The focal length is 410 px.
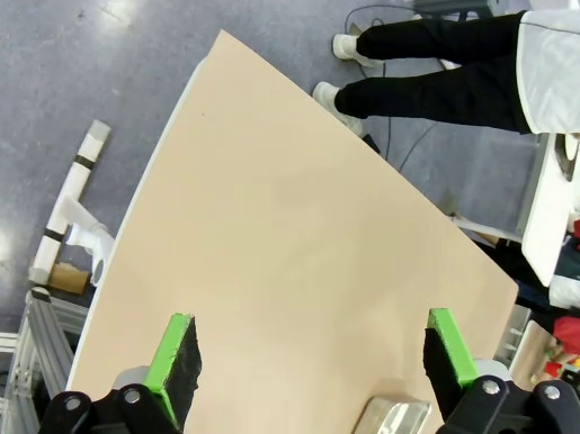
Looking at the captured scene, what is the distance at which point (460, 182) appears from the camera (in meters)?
2.344

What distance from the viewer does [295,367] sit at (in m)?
0.546

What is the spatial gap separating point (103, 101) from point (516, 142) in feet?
9.643

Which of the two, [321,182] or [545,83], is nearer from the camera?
[321,182]

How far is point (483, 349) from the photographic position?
104.2 cm

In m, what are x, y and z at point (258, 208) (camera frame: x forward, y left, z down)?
(0.458, 0.035, -0.009)

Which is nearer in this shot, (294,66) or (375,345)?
(375,345)

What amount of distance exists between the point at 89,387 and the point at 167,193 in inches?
8.48

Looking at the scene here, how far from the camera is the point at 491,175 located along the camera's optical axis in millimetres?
2629

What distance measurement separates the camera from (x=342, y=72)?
165.3 centimetres

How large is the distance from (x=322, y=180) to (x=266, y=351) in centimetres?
23.0

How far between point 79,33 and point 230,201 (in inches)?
35.88

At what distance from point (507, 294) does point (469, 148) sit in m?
1.507

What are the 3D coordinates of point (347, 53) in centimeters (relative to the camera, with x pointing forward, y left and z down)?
(156.1, -23.0, -66.5)

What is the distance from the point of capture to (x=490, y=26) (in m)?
1.064

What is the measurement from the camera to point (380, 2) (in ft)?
5.638

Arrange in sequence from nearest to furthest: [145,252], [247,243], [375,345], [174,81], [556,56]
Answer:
1. [145,252]
2. [247,243]
3. [375,345]
4. [556,56]
5. [174,81]

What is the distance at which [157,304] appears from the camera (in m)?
0.397

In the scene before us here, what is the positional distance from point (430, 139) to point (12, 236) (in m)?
1.943

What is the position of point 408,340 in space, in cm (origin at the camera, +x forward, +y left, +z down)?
(73.1, -22.3, 23.5)

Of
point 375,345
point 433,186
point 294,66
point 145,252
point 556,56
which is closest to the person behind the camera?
point 145,252

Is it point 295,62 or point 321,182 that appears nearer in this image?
point 321,182

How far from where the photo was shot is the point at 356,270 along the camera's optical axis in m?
0.588
